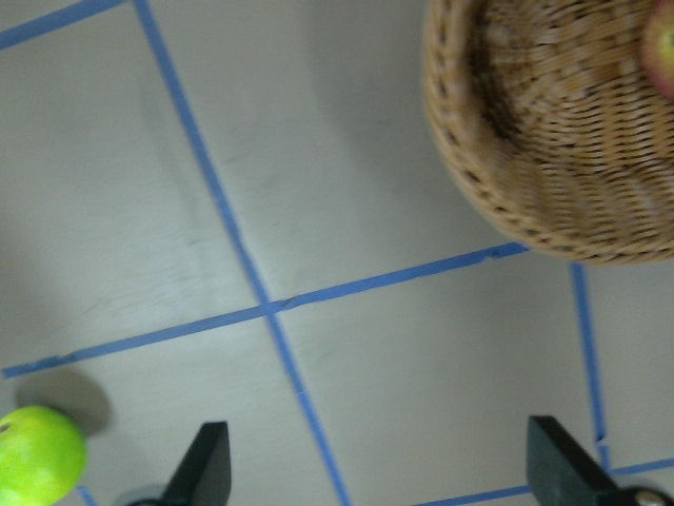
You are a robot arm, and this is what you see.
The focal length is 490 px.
Relative to the gripper, how far over to the left or right is the green apple located at [43, 448]? I need it in inches. Leave out the unit. Positive means right.

-9.7

How much approach distance remains between the fingertips and the green apple located at [43, 448]? I need it in inches. Leave out the unit.

8.4

Estimate how far the red apple located at [658, 31] sits to the left or right of the gripper tips. I need it in inches. Leave out the unit. Use signs: + is right.

6.4

